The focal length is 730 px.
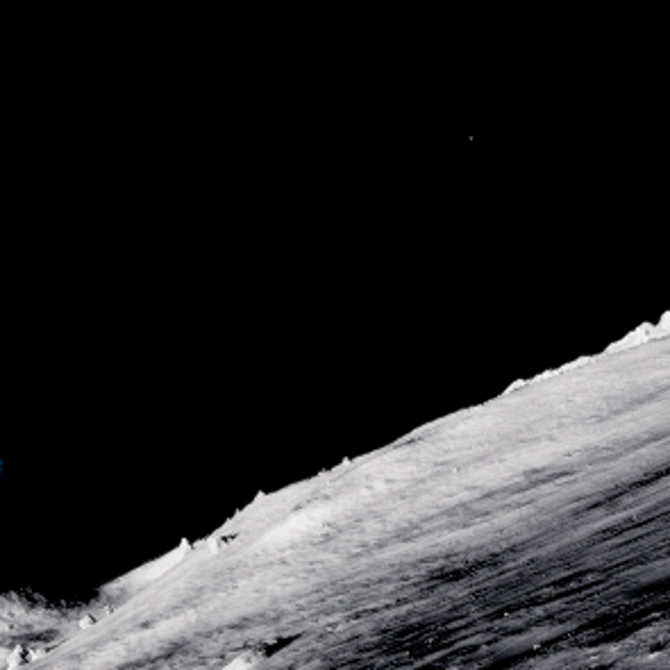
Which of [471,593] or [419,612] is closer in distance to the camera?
[471,593]

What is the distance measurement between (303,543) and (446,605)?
53294 mm

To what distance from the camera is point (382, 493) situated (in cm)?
6874

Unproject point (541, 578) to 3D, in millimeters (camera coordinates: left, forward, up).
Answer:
(-3247, 10661, -3861)

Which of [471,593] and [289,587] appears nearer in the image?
[471,593]

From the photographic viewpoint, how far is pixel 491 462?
6110cm

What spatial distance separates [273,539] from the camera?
72.8m

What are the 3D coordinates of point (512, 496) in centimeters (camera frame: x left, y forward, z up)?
(-1149, 4514, -1066)

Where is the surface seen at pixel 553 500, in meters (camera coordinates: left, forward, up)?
(-11.14, 35.29, -8.61)

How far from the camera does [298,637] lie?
27981 millimetres

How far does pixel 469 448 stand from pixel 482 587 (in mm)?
57071

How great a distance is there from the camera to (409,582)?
1144 inches

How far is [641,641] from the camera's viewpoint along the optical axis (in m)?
4.13

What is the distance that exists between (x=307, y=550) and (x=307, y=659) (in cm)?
4510

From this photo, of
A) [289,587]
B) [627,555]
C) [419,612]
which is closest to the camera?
[627,555]

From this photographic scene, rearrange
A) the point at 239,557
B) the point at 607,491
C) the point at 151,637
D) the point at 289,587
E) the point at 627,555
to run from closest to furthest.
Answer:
the point at 627,555 < the point at 607,491 < the point at 289,587 < the point at 151,637 < the point at 239,557

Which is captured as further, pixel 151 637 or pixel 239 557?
pixel 239 557

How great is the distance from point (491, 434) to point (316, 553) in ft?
74.8

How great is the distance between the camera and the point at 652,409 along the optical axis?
52177 mm

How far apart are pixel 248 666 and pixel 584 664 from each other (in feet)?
78.6

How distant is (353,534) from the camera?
196ft

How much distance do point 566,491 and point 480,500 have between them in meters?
13.1

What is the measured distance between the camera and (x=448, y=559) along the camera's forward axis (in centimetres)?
3100
